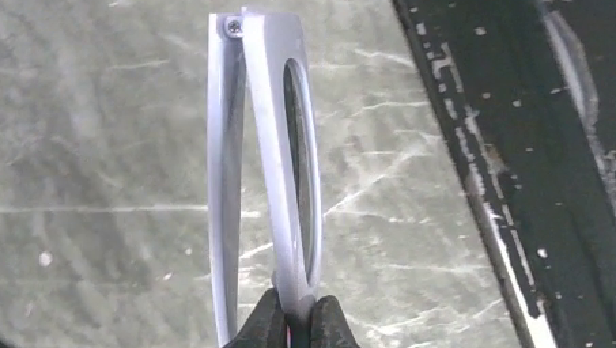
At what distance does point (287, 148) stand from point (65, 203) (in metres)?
0.240

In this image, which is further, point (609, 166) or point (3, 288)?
point (3, 288)

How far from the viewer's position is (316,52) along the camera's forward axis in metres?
0.312

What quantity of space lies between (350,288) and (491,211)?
3.31 inches

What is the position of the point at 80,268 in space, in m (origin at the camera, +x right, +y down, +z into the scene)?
(-0.123, 0.052, 0.320)

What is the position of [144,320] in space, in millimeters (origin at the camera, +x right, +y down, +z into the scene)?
(-88, 80, 316)

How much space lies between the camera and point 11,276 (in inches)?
12.74

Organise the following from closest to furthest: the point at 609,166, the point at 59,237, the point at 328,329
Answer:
the point at 328,329, the point at 609,166, the point at 59,237

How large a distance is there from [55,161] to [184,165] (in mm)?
71

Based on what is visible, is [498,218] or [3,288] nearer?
[498,218]

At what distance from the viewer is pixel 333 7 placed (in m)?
0.313

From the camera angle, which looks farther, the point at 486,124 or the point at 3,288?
the point at 3,288

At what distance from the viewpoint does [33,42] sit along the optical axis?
12.88 inches

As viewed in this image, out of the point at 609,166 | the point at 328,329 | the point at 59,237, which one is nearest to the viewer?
the point at 328,329

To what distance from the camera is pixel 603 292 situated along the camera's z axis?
0.956ft

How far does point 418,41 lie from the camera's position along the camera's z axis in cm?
30.8

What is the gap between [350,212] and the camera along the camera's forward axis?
1.010 feet

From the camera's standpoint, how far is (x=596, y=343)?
29.1cm

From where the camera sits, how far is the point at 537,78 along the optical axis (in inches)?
11.78

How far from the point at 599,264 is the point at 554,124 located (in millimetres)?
76

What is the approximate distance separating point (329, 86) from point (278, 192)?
0.201 meters

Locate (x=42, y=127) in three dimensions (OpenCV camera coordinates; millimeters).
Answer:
(-143, -25, 325)

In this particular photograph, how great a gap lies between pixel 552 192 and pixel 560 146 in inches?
0.94
